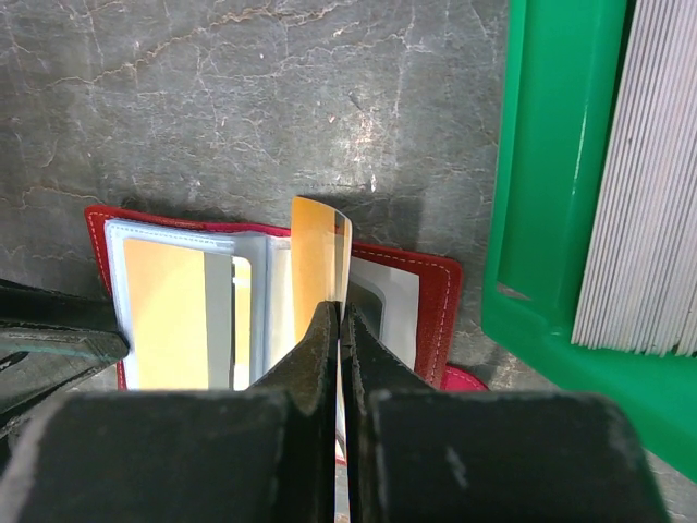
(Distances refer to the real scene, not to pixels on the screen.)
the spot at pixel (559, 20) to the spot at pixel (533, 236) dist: 4.7cm
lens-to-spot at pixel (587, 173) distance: 9.0cm
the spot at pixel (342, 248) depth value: 13.3cm
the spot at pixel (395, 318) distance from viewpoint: 15.9cm
